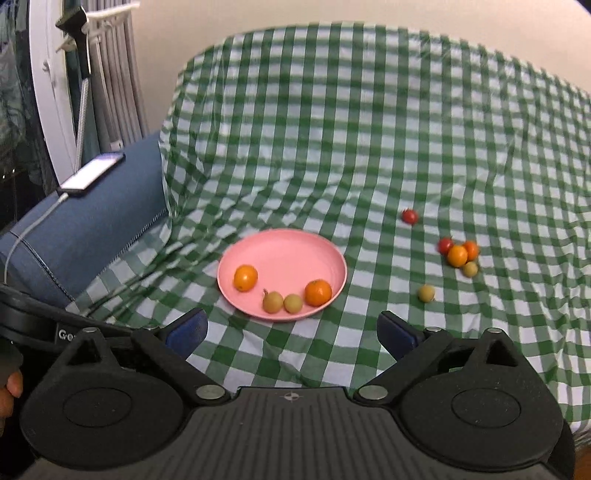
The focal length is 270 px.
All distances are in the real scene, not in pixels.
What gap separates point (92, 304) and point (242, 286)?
24.6 centimetres

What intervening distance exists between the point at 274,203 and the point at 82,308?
1.460ft

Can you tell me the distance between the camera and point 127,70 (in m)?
0.789

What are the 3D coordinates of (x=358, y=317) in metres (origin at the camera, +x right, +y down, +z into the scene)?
(0.093, 0.099, 0.370)

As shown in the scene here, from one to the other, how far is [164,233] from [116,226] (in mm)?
95

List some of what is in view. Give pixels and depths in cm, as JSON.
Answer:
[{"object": "single yellow-green fruit", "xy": [426, 294], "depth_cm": 37.6}, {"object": "pink plate", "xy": [288, 251], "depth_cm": 47.8}, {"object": "checked cloth", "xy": [369, 129], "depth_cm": 63.3}, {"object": "red tomato", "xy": [409, 216], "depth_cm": 53.3}]

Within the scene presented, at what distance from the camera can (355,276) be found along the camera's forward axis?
437 millimetres

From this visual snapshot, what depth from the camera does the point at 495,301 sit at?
361 mm

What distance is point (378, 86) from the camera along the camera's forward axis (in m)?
0.593

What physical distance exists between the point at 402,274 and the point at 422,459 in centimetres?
42.9

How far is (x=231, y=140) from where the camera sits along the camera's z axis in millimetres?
673

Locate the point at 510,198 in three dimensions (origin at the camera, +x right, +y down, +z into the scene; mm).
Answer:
(520, -114, 499)

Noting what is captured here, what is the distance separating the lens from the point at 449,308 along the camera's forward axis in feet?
1.205

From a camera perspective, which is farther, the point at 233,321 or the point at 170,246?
the point at 170,246

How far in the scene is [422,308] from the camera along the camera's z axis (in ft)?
1.219

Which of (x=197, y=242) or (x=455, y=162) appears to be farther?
(x=455, y=162)

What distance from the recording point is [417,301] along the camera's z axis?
385 mm

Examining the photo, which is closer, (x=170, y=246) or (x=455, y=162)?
(x=170, y=246)
